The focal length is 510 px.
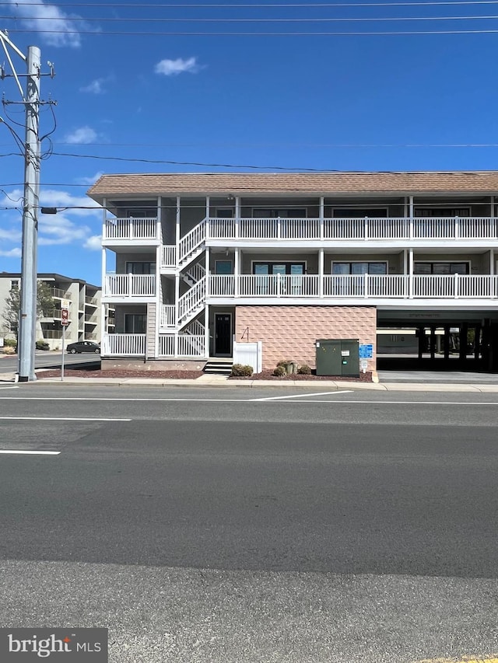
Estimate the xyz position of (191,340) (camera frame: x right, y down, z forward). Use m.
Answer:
(-2.57, 0.41, 22.41)

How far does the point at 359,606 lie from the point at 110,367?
67.2 ft

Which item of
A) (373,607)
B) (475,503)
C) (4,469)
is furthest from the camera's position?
(4,469)

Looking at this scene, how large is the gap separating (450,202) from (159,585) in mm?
24368

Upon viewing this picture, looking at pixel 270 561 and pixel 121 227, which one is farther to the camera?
pixel 121 227

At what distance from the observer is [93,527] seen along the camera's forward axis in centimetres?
456

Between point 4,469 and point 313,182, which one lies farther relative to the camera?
point 313,182

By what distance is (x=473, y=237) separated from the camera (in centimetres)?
2281

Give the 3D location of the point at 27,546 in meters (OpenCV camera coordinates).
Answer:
(-1.82, 1.77, 4.15)

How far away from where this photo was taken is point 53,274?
2675 inches

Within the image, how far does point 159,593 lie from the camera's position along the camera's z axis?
3436mm

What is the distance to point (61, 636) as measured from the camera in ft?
9.60

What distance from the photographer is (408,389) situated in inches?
651

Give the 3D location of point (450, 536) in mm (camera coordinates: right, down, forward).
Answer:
(1747, 1784, 4391)

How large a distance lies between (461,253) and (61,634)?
25.1 m

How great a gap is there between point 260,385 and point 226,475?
11060mm

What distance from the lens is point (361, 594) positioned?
11.3 ft

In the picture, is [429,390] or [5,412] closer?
[5,412]

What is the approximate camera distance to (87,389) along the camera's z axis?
16828 mm

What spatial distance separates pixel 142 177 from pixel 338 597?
77.7 feet

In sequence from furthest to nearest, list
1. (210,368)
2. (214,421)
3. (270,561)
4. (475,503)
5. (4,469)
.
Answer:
(210,368) > (214,421) > (4,469) > (475,503) > (270,561)

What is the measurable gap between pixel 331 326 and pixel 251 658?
793 inches

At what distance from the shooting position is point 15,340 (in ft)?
170
